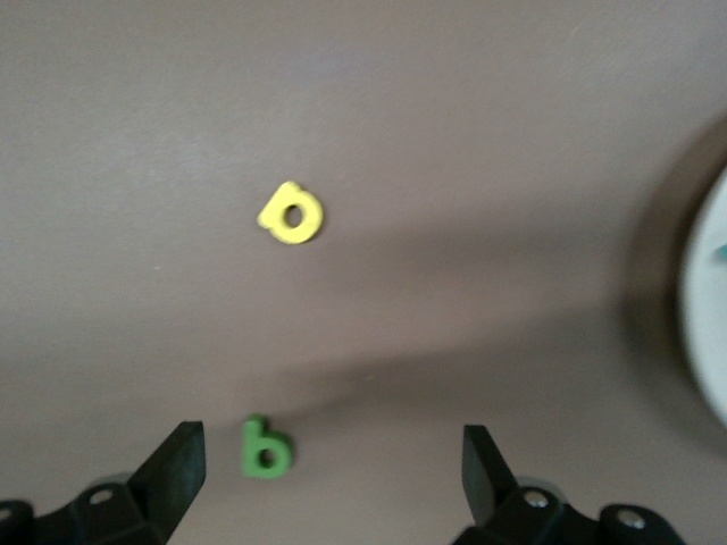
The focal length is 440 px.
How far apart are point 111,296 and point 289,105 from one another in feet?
0.430

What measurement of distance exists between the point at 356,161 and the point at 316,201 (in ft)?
0.088

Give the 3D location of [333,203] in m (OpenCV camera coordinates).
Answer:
(-0.016, -0.034, 0.212)

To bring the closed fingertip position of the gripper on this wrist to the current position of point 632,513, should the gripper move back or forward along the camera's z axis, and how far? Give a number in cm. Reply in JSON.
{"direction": "back", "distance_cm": 6.8}

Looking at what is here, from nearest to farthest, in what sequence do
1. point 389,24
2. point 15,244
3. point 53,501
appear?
point 389,24
point 15,244
point 53,501

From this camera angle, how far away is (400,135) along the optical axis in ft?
0.675

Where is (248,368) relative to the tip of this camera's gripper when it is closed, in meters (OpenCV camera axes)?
(-0.050, -0.011, 0.063)

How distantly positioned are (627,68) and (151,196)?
0.758 feet

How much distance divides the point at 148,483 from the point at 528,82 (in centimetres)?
21.3

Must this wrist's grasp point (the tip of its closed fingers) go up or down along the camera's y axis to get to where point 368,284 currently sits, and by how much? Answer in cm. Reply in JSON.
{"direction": "up", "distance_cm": 5.5}

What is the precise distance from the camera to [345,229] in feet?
0.701

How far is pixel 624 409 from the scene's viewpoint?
227 mm

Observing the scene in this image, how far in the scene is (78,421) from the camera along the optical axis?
234 mm

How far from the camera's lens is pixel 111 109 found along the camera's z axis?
8.10 inches

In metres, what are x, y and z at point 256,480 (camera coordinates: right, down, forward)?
(-0.060, 0.113, 0.238)

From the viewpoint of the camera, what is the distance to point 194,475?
0.141 m

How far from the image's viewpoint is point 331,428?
0.762 ft

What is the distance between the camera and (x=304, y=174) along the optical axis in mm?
209

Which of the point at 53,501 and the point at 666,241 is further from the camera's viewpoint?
the point at 53,501

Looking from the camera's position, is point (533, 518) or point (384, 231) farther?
point (384, 231)

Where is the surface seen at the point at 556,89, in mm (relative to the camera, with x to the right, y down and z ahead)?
(87, -85, 201)

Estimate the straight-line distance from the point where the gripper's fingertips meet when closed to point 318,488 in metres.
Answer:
0.095

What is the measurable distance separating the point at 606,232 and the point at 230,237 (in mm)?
183

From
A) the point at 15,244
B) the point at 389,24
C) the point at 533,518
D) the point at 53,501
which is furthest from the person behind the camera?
the point at 53,501

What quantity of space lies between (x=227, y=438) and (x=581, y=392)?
0.187m

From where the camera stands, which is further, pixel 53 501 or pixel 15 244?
pixel 53 501

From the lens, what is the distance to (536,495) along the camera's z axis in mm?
104
